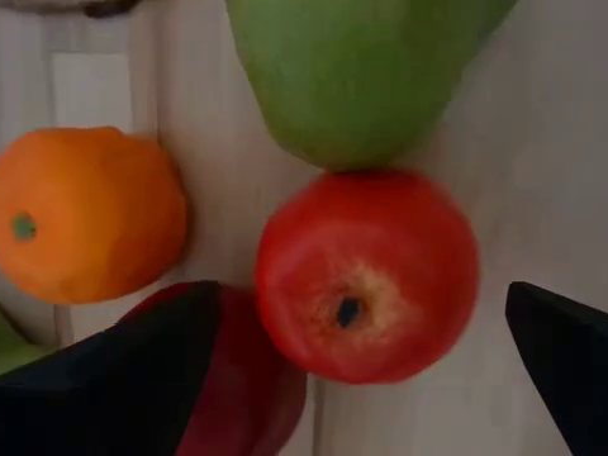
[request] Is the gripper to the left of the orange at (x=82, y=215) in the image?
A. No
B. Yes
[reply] A. No
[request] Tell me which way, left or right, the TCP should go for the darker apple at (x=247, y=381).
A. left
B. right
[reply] A. left
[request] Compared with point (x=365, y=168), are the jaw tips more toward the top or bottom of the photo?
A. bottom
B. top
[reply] A. bottom
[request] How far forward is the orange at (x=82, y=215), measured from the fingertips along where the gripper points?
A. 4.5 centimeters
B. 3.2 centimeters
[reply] B. 3.2 centimeters
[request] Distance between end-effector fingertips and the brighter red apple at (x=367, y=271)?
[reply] 0.9 centimeters
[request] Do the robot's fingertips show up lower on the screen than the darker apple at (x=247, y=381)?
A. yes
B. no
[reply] B. no
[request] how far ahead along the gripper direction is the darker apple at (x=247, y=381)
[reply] 1.2 centimeters
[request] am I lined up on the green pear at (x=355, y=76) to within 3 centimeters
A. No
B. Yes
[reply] A. No
